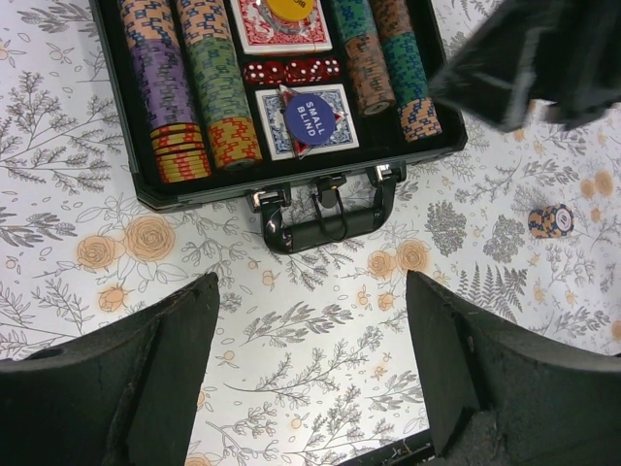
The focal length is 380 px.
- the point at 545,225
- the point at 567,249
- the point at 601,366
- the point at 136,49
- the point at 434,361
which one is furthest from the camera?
the point at 567,249

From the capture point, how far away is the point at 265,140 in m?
0.337

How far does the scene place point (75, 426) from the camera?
6.2 centimetres

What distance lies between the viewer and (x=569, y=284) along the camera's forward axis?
1.636ft

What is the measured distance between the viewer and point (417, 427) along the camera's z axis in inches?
15.40

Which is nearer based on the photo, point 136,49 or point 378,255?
point 136,49

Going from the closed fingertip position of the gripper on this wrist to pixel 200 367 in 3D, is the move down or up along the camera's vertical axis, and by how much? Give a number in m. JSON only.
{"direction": "down", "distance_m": 0.024}

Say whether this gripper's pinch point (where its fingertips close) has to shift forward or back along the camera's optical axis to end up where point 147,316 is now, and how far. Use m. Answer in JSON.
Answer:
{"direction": "back", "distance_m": 0.050}

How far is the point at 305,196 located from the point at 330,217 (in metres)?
0.032

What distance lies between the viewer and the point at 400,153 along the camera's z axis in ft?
1.193

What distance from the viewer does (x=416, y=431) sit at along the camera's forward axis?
39.0 cm

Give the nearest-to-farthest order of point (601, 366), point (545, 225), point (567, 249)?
1. point (601, 366)
2. point (545, 225)
3. point (567, 249)

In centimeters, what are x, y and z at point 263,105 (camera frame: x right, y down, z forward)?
(-4.7, -11.5, 33.9)

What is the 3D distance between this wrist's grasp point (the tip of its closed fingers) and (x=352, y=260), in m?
0.238

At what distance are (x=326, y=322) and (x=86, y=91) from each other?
29.0 cm

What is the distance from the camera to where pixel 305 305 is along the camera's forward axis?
361 millimetres

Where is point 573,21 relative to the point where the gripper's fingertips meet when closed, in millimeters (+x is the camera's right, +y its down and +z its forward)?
(129, -124, 36)

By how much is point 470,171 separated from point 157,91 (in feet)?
1.150

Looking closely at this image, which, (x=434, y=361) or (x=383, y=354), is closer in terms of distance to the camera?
(x=434, y=361)

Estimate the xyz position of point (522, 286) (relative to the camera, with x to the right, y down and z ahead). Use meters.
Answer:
(0.255, 0.065, 0.467)

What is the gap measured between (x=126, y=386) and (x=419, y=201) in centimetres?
38.5

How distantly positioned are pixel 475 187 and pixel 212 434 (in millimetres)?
385

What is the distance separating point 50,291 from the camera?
0.940 feet

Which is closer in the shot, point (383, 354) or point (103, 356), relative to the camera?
point (103, 356)

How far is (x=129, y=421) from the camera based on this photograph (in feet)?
0.256

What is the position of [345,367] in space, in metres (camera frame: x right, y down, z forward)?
(0.029, 0.129, 0.369)
